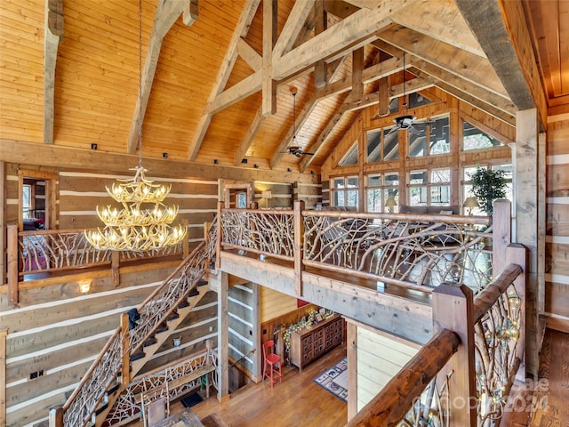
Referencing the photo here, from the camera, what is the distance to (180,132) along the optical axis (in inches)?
286

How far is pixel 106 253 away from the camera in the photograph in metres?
5.87

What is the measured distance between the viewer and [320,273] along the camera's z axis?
381 centimetres

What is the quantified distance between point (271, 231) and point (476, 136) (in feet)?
23.7

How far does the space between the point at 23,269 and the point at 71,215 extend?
55.7 inches

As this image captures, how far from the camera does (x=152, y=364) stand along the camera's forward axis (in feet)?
21.9

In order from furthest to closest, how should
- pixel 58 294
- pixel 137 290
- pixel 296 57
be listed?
pixel 137 290, pixel 58 294, pixel 296 57

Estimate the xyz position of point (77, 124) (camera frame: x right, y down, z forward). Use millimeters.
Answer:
(-4323, -1869, 5758)

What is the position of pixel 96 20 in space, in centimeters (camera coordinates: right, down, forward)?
(-326, -334, 477)

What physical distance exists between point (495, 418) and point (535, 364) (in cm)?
98

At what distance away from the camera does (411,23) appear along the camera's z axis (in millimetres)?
2201

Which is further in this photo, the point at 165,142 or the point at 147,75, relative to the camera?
the point at 165,142

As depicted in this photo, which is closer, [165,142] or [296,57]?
[296,57]

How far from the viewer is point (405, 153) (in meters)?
9.34

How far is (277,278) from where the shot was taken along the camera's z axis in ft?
14.3

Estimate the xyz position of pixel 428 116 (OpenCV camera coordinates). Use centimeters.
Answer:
(462, -310, 886)

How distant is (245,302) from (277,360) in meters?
1.69

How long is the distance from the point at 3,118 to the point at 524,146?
7.62 m

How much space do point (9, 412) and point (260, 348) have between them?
15.9ft

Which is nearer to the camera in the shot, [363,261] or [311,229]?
[363,261]

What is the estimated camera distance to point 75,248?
5.43m

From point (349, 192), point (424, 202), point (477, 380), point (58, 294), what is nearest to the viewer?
point (477, 380)

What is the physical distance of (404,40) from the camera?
288cm
